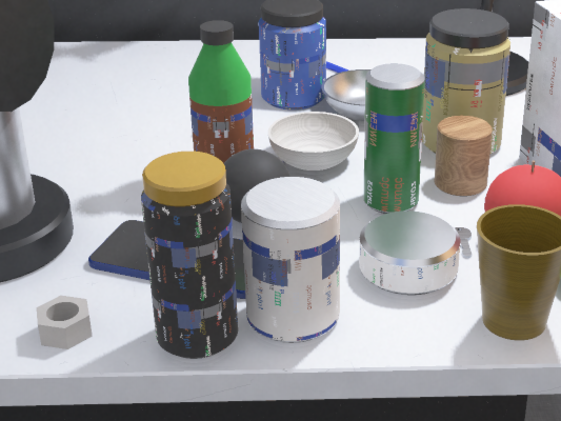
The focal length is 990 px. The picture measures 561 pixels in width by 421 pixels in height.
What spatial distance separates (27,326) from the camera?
798mm

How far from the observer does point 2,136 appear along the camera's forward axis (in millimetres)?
824

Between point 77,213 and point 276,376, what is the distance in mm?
301

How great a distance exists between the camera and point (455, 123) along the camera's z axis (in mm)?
949

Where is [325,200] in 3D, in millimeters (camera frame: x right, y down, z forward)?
(34, -7, 737)

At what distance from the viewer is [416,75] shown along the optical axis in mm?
874

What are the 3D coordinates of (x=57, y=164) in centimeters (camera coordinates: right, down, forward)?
(-22.8, -4.7, 103.0)

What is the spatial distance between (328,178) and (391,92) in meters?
0.156

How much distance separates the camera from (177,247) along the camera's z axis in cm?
69.9

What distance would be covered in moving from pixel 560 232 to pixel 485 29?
282 mm

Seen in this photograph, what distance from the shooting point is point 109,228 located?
3.019ft

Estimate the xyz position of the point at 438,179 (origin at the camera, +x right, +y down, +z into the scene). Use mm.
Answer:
(154, -30, 962)

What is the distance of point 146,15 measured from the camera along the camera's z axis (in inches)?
52.81

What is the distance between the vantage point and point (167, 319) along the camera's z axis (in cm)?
73.7

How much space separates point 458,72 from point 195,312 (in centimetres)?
39.4

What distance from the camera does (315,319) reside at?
75.8cm
